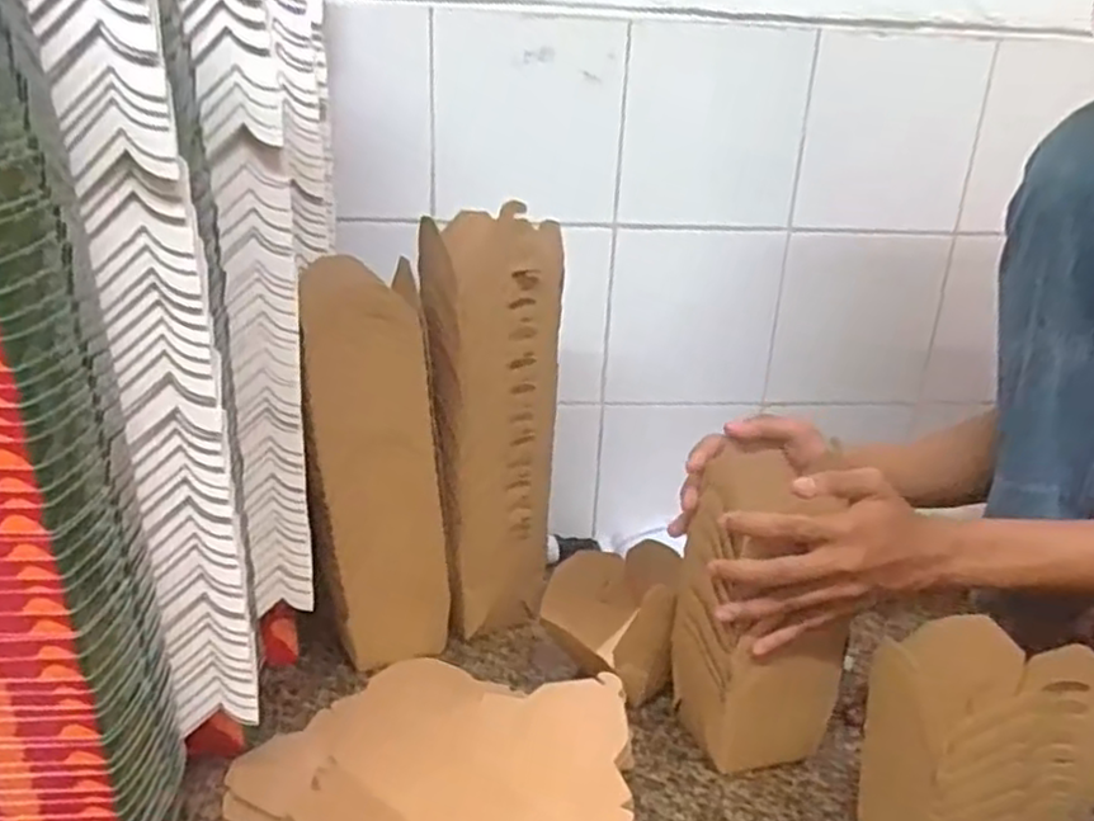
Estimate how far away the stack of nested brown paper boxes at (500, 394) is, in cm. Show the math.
Edge pixels: (489, 212), (489, 632)
Actual size ~ 41.0 cm
Size in the image = 632 - 212 = 420 px
Focal length ~ 850 px
Distance from the camera = focal length * actual size / size in the image = 850 * 41.0 / 420 = 83.0 cm
